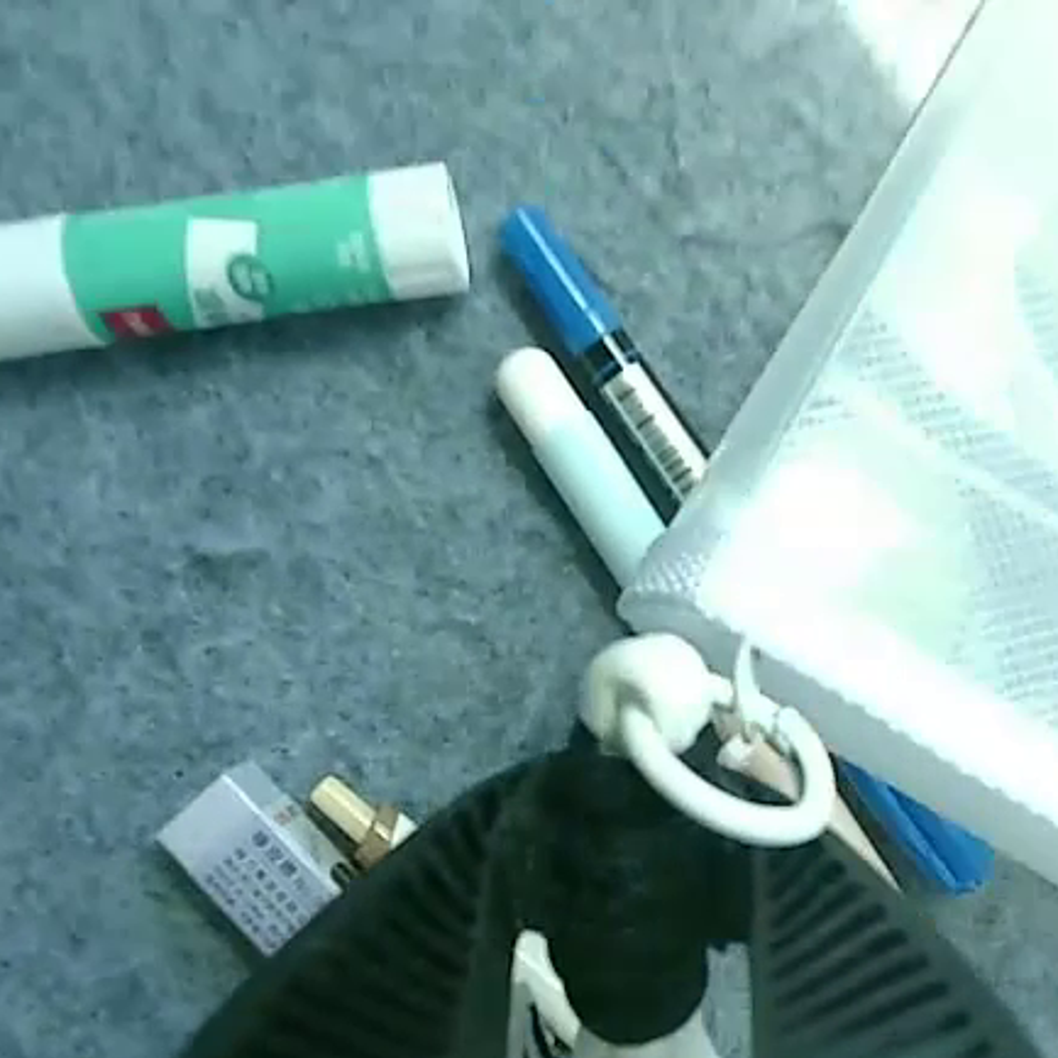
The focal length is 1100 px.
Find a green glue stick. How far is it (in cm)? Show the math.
Position in the image: (72, 279)
Edges: (183, 200), (202, 328)
Span in pixels = √((202 − 183)² + (328 − 200)²) = 129 px
Physical span ≈ 1.9 cm
Distance = focal length × physical span ÷ span in pixels = 1100 × 1.9 ÷ 129 = 16.2 cm
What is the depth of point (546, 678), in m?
0.20
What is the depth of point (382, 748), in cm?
19.2
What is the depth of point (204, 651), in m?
0.19
